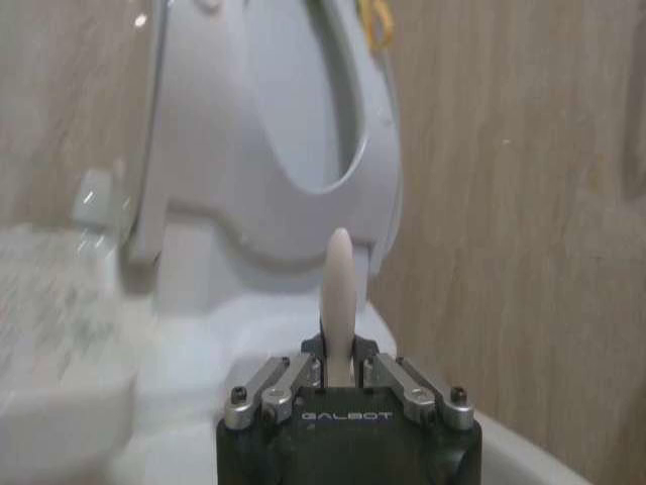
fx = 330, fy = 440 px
Which is further off, the surface at column 93, row 82 or the surface at column 200, row 267?
surface at column 93, row 82
Of the surface at column 2, row 446 and the surface at column 173, row 133, which one is farther from the camera?
surface at column 173, row 133
Compute the norm of the vector from the surface at column 2, row 446 to the surface at column 150, row 195. (Unit: m) Number only.
0.207
